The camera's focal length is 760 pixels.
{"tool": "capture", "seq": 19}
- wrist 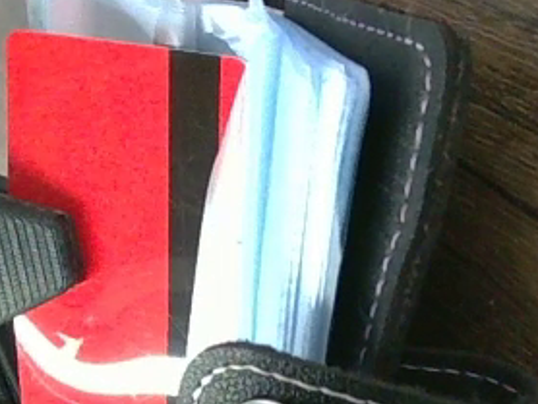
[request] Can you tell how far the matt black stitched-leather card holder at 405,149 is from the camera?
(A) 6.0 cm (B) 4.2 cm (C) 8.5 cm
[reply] (C)
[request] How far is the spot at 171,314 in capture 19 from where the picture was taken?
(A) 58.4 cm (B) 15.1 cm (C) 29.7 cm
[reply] (B)
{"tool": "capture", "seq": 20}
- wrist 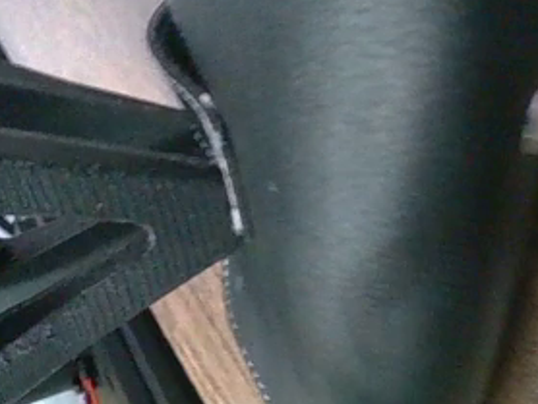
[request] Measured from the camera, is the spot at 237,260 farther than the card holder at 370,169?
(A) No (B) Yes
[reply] (B)
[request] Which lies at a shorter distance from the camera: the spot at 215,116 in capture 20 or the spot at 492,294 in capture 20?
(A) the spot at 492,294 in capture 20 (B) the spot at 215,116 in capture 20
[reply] (A)
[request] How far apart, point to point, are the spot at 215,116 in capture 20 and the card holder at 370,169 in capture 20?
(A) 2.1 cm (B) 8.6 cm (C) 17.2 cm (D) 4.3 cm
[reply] (D)
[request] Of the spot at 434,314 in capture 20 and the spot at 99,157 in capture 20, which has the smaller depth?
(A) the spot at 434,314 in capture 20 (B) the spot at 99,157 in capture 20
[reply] (A)
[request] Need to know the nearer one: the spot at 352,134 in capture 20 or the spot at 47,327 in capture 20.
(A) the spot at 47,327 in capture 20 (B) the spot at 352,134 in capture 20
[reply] (B)
